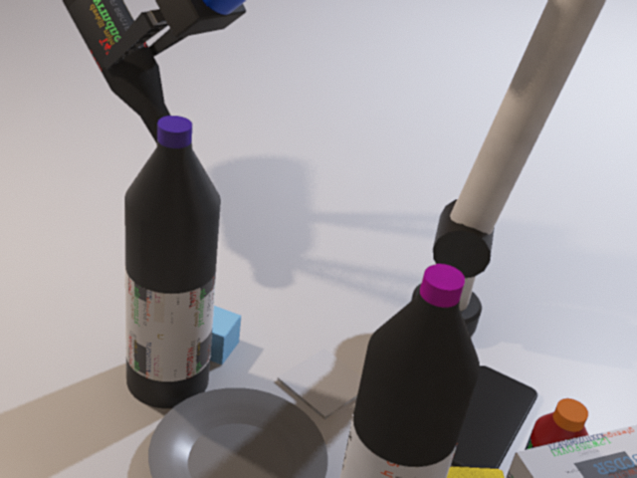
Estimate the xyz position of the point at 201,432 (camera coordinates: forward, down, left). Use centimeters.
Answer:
(88.2, 19.5, 11.8)

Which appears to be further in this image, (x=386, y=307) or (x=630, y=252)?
(x=630, y=252)

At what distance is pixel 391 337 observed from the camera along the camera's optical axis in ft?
2.144

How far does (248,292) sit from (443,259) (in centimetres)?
24.8

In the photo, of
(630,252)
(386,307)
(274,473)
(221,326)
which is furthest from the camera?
(630,252)

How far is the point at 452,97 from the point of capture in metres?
1.593

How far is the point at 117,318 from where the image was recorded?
1.011 metres

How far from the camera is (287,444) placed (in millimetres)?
882

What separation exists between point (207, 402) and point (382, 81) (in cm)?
87.6

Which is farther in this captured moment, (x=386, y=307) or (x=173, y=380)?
(x=386, y=307)

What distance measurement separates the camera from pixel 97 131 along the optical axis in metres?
1.342

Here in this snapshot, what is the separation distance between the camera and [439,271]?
63.6 cm

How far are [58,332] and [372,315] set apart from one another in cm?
36.9

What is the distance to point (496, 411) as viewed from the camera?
37.46 inches

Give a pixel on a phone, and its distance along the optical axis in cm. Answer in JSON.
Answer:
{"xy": [493, 419], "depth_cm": 94.1}

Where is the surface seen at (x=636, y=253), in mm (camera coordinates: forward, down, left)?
(1251, 21, -454)

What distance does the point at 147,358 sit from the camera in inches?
34.25

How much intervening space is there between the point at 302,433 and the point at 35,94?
2.661 feet
